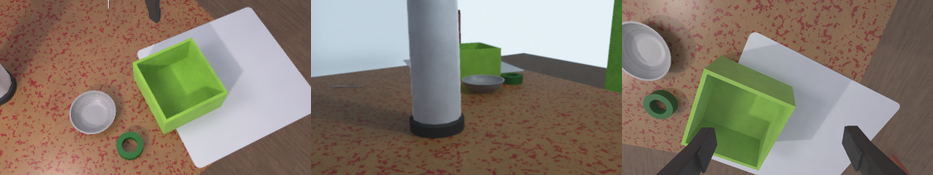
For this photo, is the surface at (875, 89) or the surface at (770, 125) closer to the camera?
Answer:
The surface at (770, 125)
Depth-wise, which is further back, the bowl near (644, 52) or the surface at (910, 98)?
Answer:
The surface at (910, 98)
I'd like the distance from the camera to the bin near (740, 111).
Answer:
~36.0 cm
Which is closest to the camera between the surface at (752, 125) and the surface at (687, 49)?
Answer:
The surface at (687, 49)
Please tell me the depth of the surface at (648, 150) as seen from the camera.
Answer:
~164.1 cm
